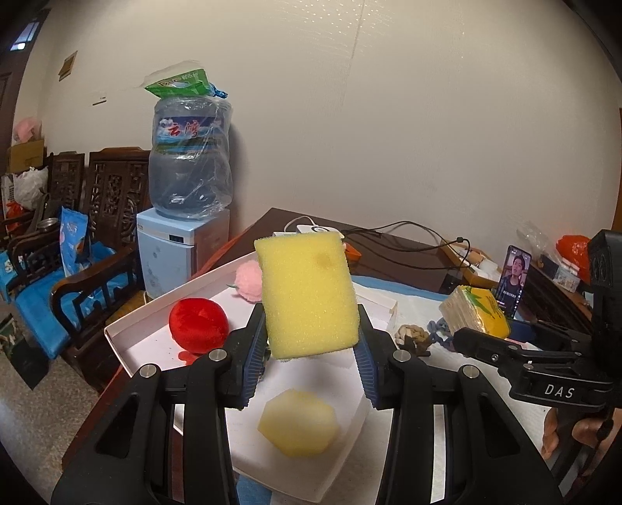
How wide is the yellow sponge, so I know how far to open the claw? My estimate is 41 millimeters.
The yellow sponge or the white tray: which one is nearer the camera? The yellow sponge is nearer the lens.
